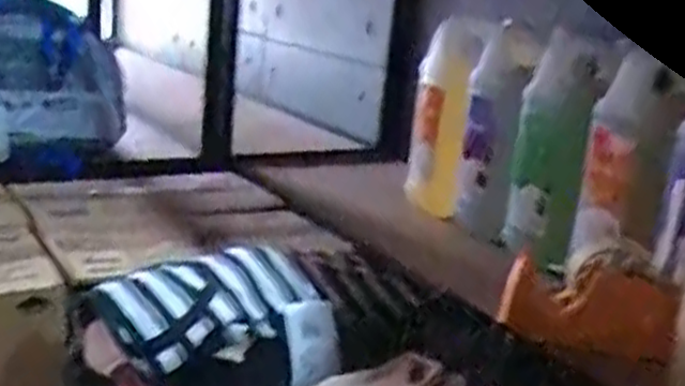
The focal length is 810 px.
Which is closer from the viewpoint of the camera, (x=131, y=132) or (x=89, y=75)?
(x=89, y=75)

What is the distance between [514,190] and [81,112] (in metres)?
0.78

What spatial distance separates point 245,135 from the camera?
1680mm

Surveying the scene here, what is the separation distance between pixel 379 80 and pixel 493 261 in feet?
2.69

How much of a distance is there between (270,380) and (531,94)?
0.59 m

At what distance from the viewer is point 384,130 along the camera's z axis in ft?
5.86

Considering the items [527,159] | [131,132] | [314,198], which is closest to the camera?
[527,159]

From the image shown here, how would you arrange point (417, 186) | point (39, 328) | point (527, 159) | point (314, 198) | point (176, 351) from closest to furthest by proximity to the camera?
point (176, 351) < point (39, 328) < point (527, 159) < point (417, 186) < point (314, 198)

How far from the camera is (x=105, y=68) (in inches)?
56.41

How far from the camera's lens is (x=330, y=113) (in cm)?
184.6

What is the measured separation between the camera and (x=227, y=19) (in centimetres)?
152.7

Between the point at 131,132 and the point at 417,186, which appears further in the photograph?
the point at 131,132

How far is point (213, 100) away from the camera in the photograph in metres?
1.59

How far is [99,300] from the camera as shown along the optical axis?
2.778 ft

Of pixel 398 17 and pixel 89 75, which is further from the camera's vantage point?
pixel 398 17

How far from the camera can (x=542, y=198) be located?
1144 mm

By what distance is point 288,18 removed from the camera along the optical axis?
2.42m

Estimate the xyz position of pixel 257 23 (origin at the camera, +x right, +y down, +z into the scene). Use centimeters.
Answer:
(-25.1, -50.0, 238.0)

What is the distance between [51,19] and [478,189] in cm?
83.3

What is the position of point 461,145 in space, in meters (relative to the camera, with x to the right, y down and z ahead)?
(0.197, -0.079, 1.348)

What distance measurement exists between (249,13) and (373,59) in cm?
56.7

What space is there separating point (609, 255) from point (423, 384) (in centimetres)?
33.4

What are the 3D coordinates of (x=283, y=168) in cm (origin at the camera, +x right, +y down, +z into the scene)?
(-12.8, -5.2, 174.1)
